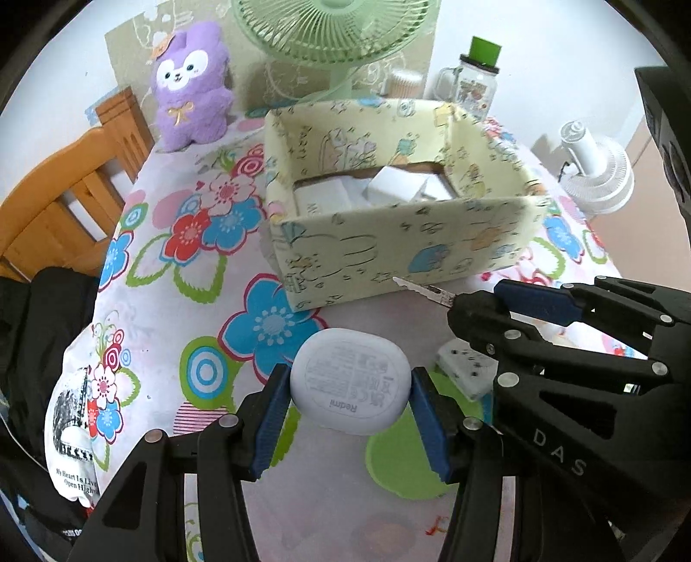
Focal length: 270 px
Operator: how far away is the point at x=255, y=247 from the spot located at x=350, y=389
Report lengths in centimetres. Roughly is fine. Leave out the unit.
Robot: 17
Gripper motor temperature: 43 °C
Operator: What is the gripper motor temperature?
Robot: 43 °C
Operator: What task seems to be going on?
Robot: Picking up and moving a small object
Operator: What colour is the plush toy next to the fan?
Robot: Purple
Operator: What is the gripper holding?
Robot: The gripper is holding a rounded white case labelled Redmi.
